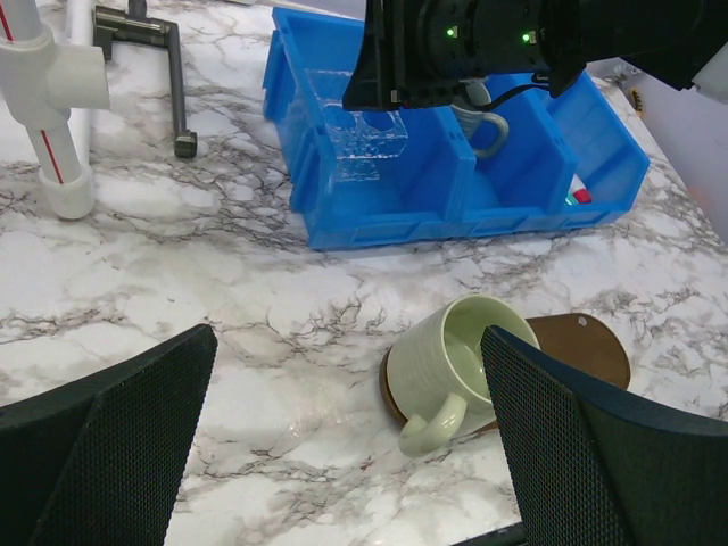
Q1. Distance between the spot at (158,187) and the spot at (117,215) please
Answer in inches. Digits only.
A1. 1.9

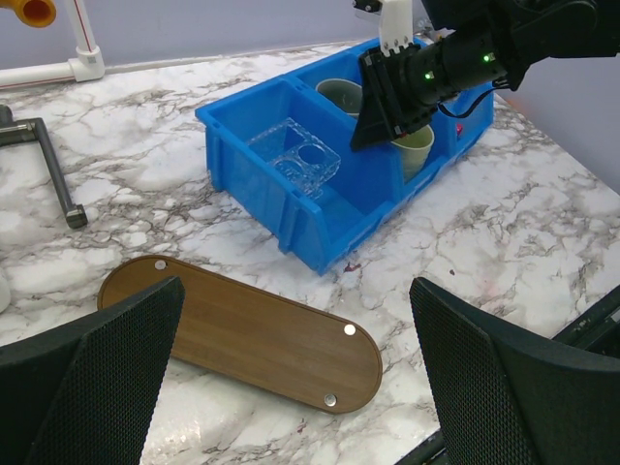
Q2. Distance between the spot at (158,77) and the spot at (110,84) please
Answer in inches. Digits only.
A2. 3.0

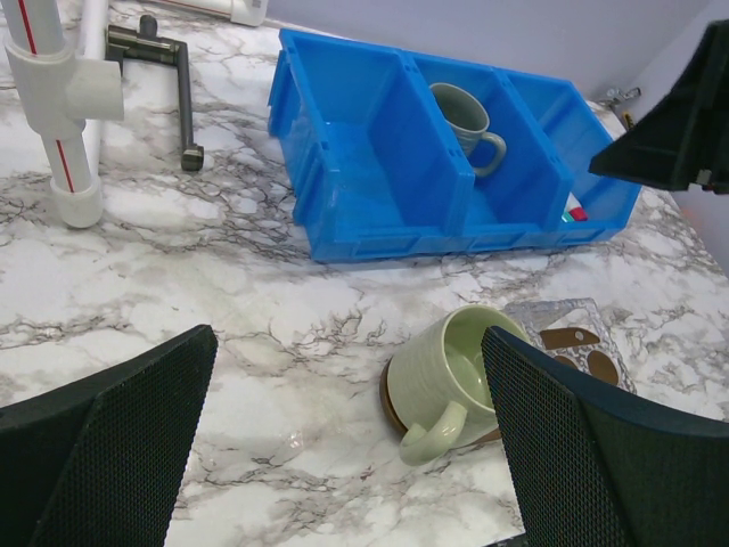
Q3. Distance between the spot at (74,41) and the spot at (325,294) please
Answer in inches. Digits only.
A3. 16.2

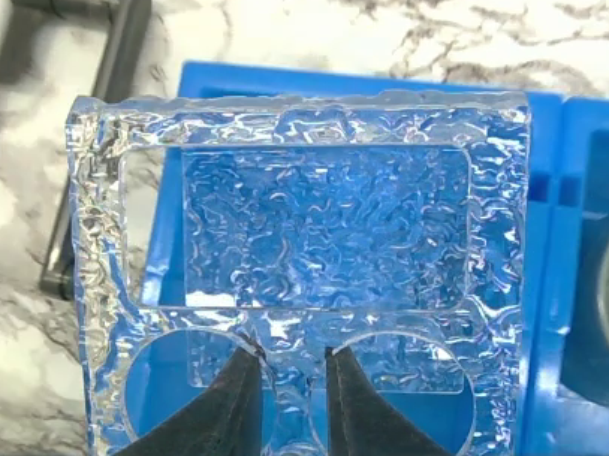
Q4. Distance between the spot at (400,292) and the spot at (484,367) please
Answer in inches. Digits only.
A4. 1.0

